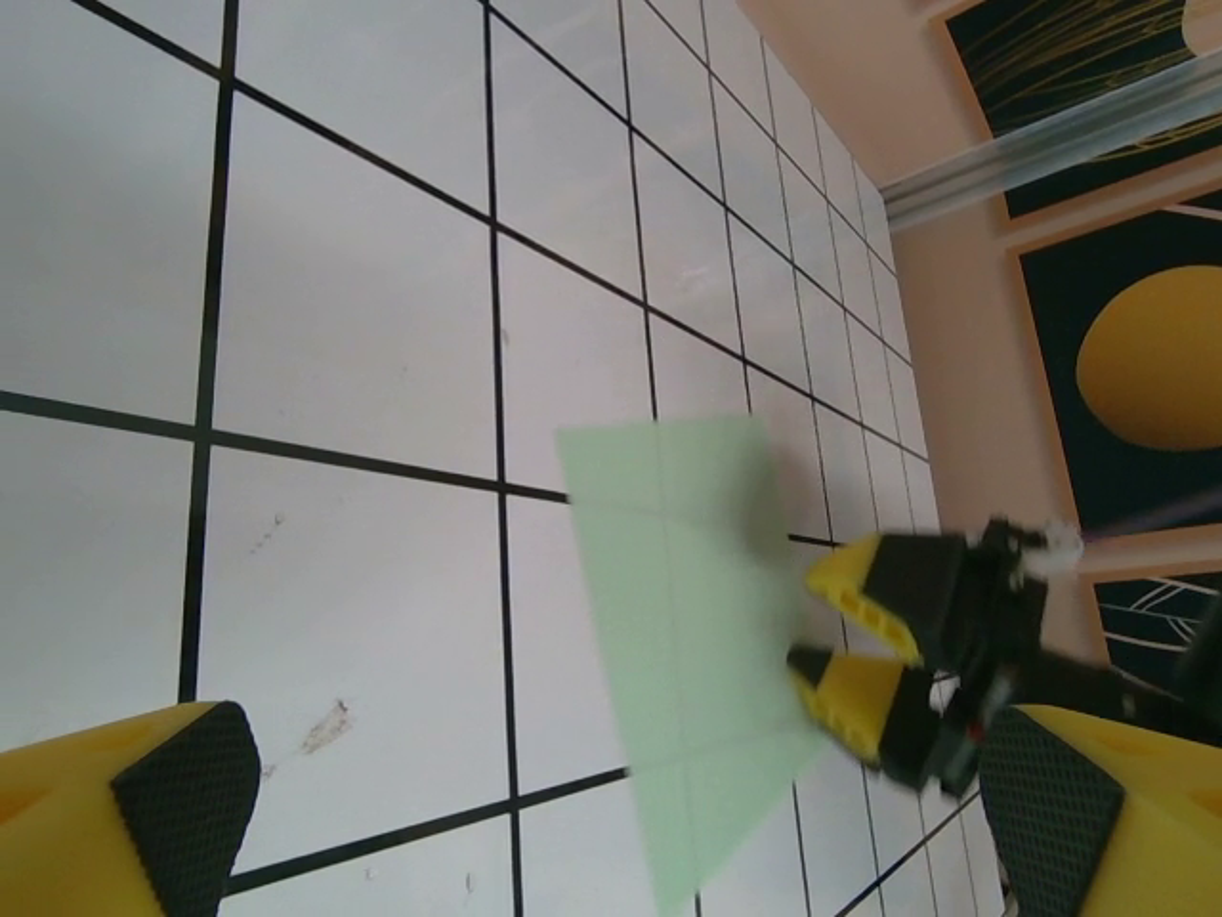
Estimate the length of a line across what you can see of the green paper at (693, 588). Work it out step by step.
True size ≈ 18.8 cm
Endpoints: (659, 424), (746, 835)
Size in the image = √((746 − 659)² + (835 − 424)²) = 420 px
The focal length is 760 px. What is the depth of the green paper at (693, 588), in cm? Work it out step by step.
Distance = focal length × true size ÷ size in the image = 760 × 18.8 ÷ 420 = 34.0 cm
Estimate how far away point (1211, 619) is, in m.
0.291
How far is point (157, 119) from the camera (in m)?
0.184
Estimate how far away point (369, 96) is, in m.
0.242
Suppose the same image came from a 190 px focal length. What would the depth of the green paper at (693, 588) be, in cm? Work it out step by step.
Distance = focal length × true size ÷ size in the image = 190 × 18.8 ÷ 420 = 8.5 cm
